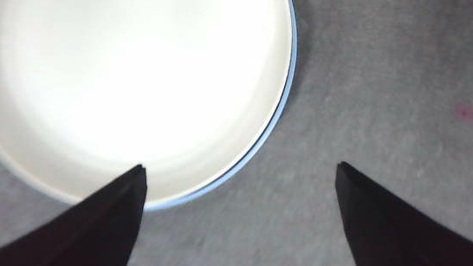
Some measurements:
1. Tapping the white plate near <122, 42> on its left edge sends it which way, away from the centre or toward the centre of the image?
Toward the centre.
2. Suppose the planner mirrors the frame horizontally. Which side, right or left, holds the white plate near <122, 42>?
Right.
